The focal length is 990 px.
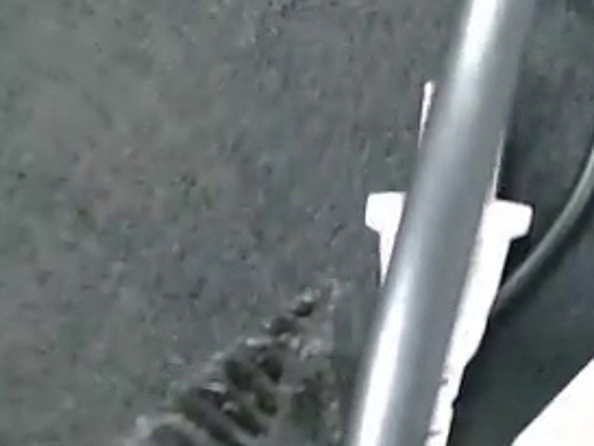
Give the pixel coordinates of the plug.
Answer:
(497, 227)

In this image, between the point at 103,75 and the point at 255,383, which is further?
the point at 103,75

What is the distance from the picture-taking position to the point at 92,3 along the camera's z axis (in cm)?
13.8

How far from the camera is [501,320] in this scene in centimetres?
13.6

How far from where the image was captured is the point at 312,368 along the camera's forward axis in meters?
0.110

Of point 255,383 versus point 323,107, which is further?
point 323,107

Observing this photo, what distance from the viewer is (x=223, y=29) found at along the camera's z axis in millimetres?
136

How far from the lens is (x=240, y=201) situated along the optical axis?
138 millimetres

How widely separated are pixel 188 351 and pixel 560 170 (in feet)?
0.188

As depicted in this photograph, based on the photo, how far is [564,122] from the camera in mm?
131

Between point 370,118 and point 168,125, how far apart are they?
0.028m

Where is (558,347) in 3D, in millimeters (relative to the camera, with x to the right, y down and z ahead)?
(36, 17, 135)

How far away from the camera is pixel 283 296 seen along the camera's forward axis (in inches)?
5.48

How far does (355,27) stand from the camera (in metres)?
0.133

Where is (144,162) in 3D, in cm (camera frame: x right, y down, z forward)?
(-2.1, -0.8, 14.0)

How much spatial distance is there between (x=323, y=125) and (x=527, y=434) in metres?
0.052

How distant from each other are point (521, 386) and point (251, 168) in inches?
1.90
